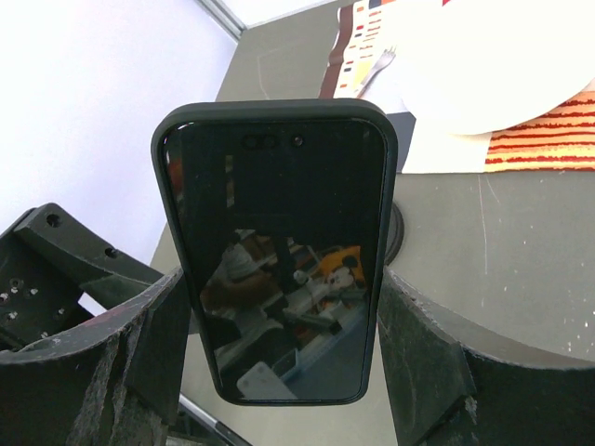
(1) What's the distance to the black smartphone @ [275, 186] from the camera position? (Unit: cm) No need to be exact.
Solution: The camera is 12 cm from the black smartphone @ [275, 186].
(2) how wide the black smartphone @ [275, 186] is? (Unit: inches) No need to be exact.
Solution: The black smartphone @ [275, 186]: about 3 in.
